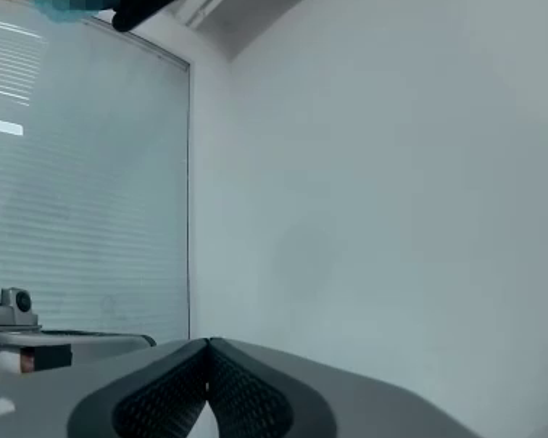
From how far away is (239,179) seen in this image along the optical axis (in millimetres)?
1210

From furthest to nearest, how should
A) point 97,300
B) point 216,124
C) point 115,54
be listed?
point 216,124 > point 115,54 > point 97,300

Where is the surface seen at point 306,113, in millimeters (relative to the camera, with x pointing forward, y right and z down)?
(1031, 170, -499)

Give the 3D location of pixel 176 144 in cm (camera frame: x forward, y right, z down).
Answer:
(94.2, -44.5, -36.4)

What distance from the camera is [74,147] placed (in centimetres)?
55.1

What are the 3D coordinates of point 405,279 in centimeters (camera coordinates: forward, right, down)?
(68.0, 43.1, 18.3)

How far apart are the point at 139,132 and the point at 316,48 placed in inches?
39.29

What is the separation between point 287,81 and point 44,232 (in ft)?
4.294

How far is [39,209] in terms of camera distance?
0.428 meters

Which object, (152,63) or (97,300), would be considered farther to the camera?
(152,63)

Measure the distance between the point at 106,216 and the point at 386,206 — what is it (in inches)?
38.38

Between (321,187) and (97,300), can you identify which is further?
(321,187)

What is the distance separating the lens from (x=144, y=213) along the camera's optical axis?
2.435ft

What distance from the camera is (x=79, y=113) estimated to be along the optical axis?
1.889ft

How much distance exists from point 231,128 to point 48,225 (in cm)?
110.0

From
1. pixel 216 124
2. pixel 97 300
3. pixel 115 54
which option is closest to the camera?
pixel 97 300

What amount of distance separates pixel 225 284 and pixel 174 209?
0.418 m

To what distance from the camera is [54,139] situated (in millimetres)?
491

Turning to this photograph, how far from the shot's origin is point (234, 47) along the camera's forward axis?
1508 millimetres

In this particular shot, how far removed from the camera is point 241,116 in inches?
50.90

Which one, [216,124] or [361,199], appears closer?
[361,199]

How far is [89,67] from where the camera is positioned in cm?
62.4

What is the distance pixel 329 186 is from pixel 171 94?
2.941 feet
